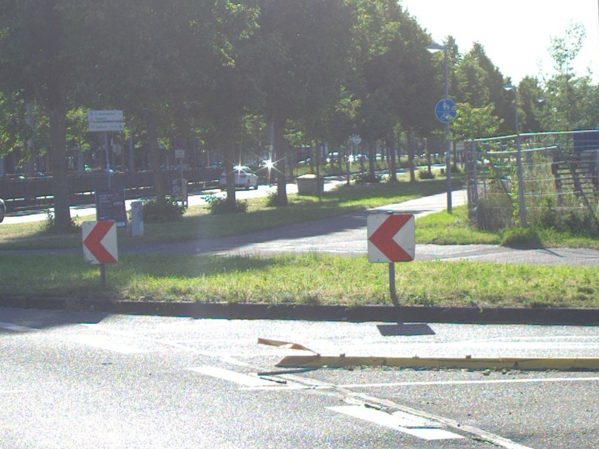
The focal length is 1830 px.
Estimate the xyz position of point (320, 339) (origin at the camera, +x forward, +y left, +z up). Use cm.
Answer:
(1687, -20, -105)

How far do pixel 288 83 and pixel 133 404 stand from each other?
50467 mm

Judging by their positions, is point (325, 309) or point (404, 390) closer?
point (404, 390)

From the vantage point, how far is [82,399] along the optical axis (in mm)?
12292

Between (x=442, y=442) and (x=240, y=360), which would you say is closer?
(x=442, y=442)

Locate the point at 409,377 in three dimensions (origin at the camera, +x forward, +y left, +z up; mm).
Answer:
(13380, -797, -1108)

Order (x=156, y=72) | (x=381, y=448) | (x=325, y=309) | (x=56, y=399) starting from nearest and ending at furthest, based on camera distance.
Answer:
(x=381, y=448) < (x=56, y=399) < (x=325, y=309) < (x=156, y=72)

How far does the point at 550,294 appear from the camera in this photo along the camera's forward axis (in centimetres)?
1884

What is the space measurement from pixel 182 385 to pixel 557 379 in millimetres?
2667

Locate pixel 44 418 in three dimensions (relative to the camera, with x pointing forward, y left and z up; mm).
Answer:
(11387, 1587, -1204)

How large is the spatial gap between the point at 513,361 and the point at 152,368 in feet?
9.34

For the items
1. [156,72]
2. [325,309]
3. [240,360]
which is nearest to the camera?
[240,360]

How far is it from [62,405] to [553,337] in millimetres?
5963

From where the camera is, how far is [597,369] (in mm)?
13273

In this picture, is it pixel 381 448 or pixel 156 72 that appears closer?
pixel 381 448

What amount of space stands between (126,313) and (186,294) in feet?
2.29

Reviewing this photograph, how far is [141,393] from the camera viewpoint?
12.6 metres

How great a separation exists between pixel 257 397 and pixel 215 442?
2.24 metres

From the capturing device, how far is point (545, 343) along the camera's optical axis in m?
16.1

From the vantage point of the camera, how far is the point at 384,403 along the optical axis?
39.4 ft

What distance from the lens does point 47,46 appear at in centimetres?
4274

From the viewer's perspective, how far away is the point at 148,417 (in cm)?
1137

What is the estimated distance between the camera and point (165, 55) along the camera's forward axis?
41820mm
